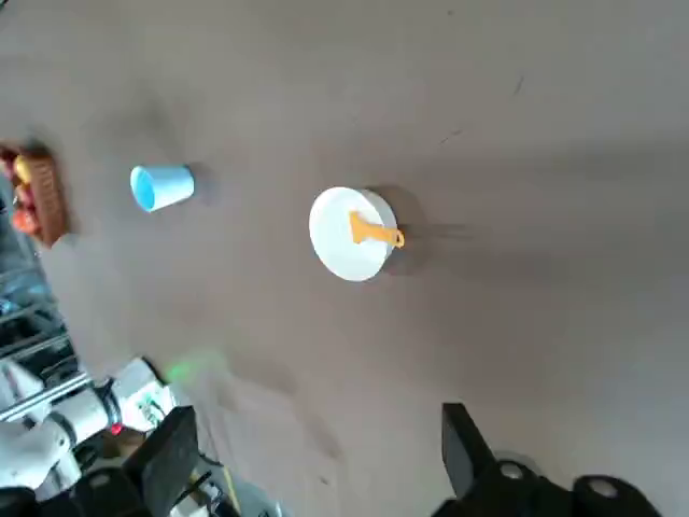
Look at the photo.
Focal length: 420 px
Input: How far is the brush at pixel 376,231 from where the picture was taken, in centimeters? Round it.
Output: Roughly 49 cm.
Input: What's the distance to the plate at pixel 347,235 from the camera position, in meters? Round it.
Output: It's about 0.54 m away.
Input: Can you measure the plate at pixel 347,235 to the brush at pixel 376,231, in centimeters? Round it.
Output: The distance is about 6 cm.
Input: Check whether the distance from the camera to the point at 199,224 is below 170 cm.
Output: Yep.
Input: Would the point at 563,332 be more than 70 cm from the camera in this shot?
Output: Nope.
